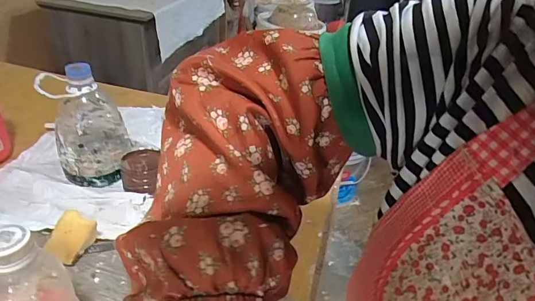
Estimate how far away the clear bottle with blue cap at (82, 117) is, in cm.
58.1
